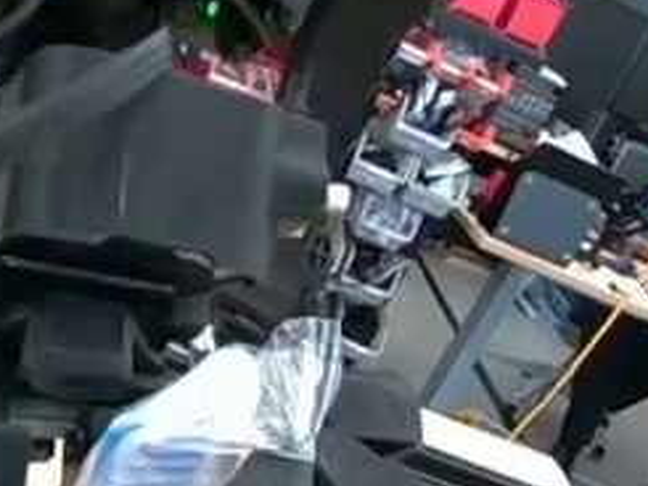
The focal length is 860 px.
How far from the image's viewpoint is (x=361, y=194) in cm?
227.2

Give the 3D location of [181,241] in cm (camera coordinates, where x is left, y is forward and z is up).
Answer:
(2.5, 14.9, 0.0)

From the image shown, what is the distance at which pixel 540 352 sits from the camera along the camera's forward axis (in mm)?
3536

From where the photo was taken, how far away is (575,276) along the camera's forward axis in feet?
7.346

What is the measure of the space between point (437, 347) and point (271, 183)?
3.174 meters

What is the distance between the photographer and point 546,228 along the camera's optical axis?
2.246 m

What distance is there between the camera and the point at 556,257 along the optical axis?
2.275 m

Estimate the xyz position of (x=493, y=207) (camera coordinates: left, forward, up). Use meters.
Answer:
(-0.425, 2.286, 0.087)

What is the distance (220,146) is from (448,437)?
69.2cm

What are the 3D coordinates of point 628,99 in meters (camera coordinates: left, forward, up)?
(-1.497, 4.561, 0.708)

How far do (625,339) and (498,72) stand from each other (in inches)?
40.82

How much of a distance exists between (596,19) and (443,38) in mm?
2590

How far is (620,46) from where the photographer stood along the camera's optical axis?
4519 mm

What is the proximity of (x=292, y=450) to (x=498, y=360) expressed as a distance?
346.3cm

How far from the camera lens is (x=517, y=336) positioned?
140.13 inches

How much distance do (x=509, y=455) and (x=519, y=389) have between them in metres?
2.633

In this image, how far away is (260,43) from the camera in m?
0.264

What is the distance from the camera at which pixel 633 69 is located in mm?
4540
